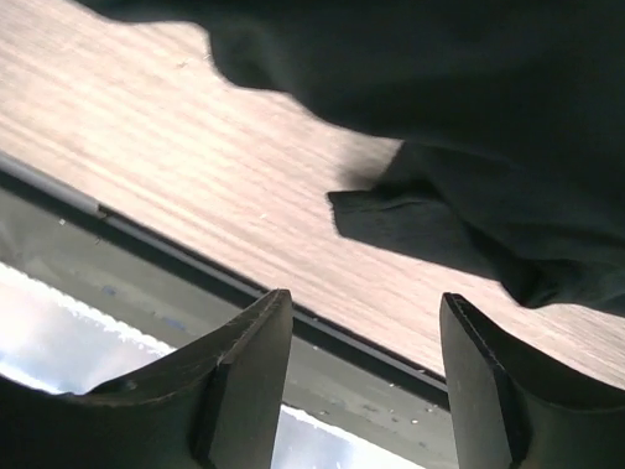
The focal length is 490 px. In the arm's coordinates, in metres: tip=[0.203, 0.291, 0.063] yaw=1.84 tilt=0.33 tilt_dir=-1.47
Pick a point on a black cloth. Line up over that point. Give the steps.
Black cloth: pixel (573, 92)
Spot straight below the gripper: (398, 219)
Offset right in the image: about 0.043 m
Offset up in the image: about 0.060 m
Image right, in the arm's axes = (cos(yaw), sin(yaw)) = (cos(1.84), sin(1.84)) = (-0.266, 0.964)
Image up, in the arm's axes = (-sin(yaw), cos(yaw)) = (-0.964, -0.266)
Move = offset right * image right + offset up * image up = 0.043 * (-0.266, 0.964) + 0.060 * (-0.964, -0.266) = (-0.069, 0.025) m
Goal = tip + move = (0.203, 0.291) + (-0.069, 0.025) = (0.134, 0.316) m
Distance to move = sqrt((-0.069)^2 + 0.025^2) = 0.073 m
Lined up already (within 0.02 m)? 0.073 >= 0.02, so no
